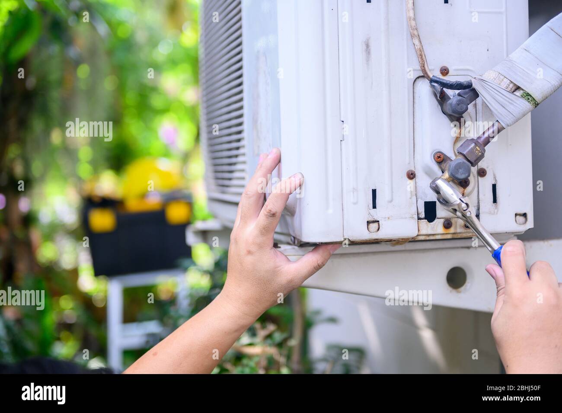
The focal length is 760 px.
<question>is the ratchet wrench closer than 2 meters to the camera
Answer yes or no.</question>
<answer>Yes</answer>
<question>What's the z-distance of the spot at pixel column 327, row 3 from the camera? Give it in metres.</question>
<answer>Approximately 0.812 meters</answer>
<question>How far off is the spot at pixel column 508, row 166 from whoever took this picture? Give it in metres.</question>
<answer>Approximately 0.848 meters</answer>
<question>Estimate the camera's range to the spot at pixel column 559, row 178. Give it in metres.</question>
<answer>Approximately 0.954 meters</answer>
<question>What's the depth of the spot at pixel column 282, row 22 in this frame? Give it in metres.</question>
<answer>Approximately 0.830 meters</answer>
<question>How far is it from the spot at pixel column 327, row 3 over to the ratchet wrench at pixel column 466, row 214? Give it in metres.</question>
<answer>Approximately 0.269 meters</answer>
